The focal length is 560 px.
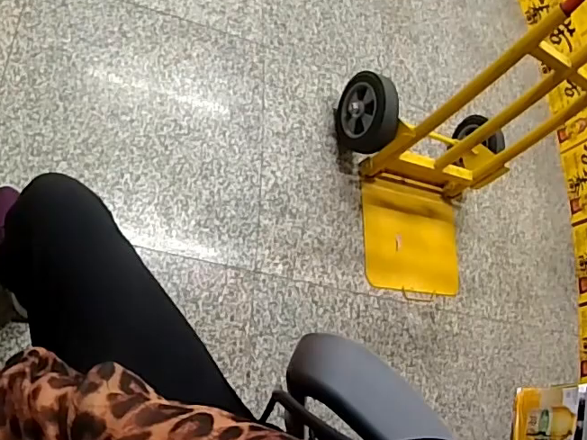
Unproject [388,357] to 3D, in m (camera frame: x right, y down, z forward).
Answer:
(0.248, 0.325, 1.325)

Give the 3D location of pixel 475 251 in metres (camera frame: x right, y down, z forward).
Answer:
(0.564, 0.094, 1.621)

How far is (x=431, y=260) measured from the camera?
1480 mm

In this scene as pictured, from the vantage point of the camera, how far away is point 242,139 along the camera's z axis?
1228mm

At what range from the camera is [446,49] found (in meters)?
1.838

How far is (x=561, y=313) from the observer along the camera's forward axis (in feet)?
6.018

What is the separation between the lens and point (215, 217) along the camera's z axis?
1.139m

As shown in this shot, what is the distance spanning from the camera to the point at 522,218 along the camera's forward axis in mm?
1822

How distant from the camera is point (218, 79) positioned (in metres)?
1.248

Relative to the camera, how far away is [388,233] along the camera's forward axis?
1.403 m

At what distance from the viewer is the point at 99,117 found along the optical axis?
3.471 feet
